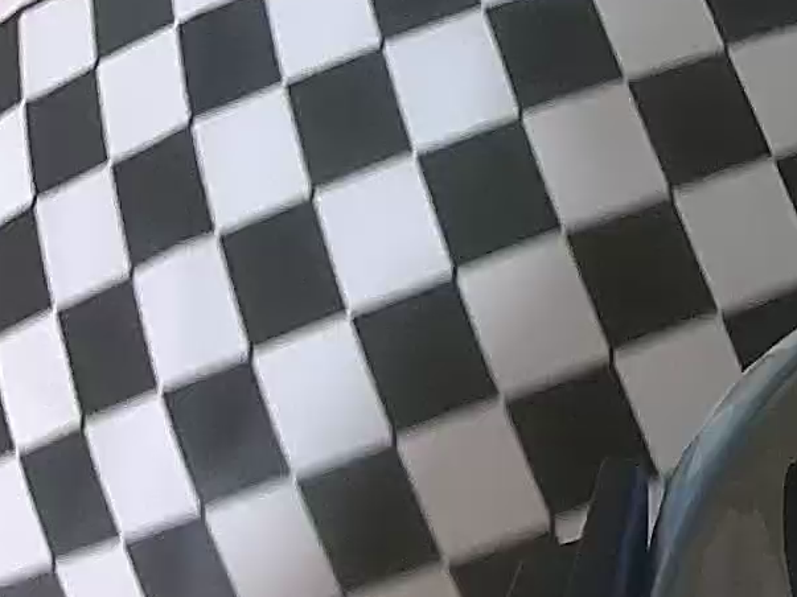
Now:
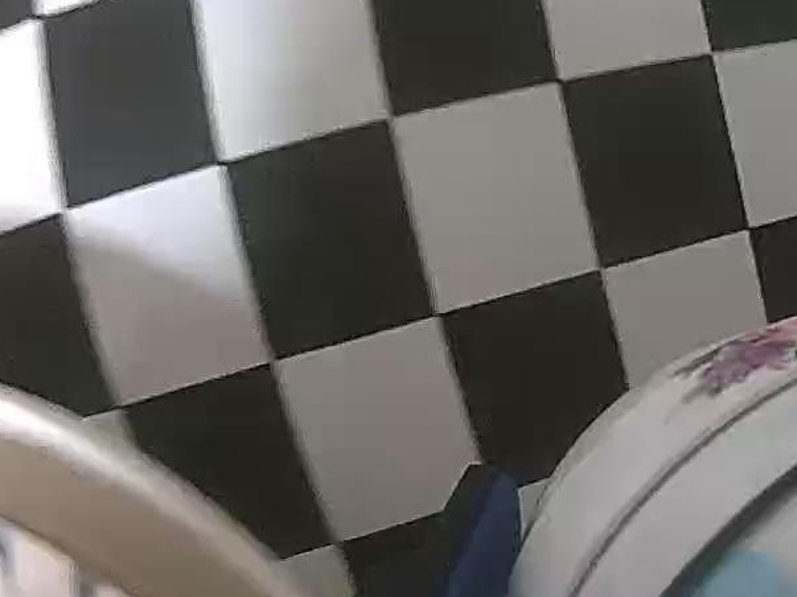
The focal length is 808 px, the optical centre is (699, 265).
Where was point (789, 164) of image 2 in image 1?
hidden
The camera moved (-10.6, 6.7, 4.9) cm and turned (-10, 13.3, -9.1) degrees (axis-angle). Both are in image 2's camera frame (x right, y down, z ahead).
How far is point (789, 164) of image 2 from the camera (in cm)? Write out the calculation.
Match in image 1: hidden, so can't triangulate
Depth ≈ 18.6 cm
